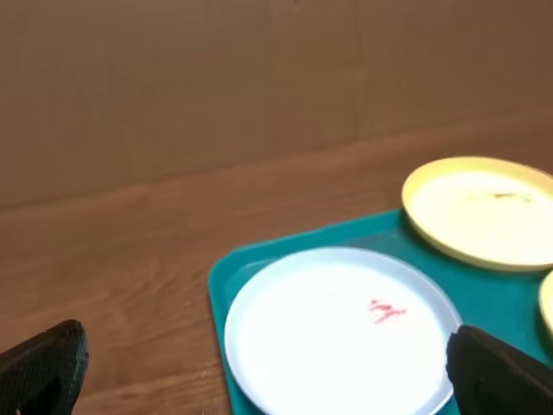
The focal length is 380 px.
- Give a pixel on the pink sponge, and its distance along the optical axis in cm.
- Not in the image.
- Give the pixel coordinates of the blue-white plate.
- (342,329)
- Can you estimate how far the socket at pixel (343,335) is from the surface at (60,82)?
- No socket visible.
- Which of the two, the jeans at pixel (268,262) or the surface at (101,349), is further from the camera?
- No jeans in this image.
